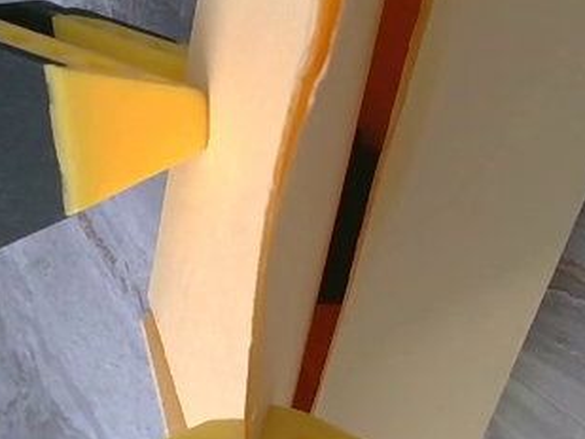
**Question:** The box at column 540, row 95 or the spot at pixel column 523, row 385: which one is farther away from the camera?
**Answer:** The spot at pixel column 523, row 385.

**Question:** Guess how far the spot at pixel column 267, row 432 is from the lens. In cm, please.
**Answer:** Approximately 8.6 cm.

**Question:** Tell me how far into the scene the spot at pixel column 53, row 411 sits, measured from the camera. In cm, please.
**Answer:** Approximately 42.7 cm.

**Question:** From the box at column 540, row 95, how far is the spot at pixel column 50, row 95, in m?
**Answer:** Approximately 0.104 m.

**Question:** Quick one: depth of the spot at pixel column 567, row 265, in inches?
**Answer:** Approximately 6.2 in.

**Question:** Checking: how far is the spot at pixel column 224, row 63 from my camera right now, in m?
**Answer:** Approximately 0.160 m.

